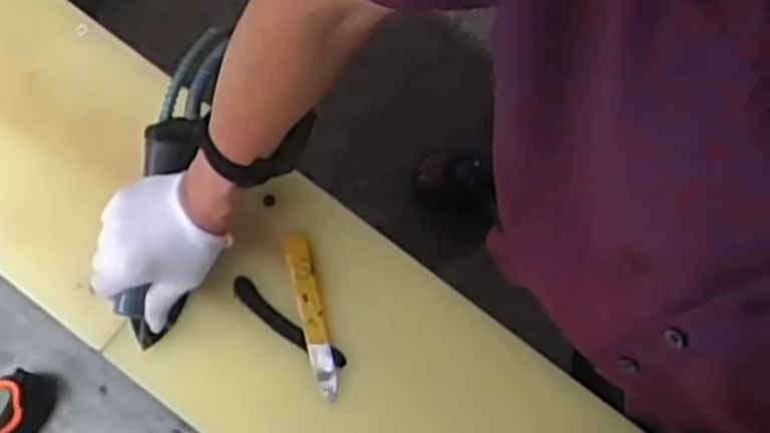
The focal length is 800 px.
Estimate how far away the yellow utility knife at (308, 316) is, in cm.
80.2
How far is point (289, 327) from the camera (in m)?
0.80
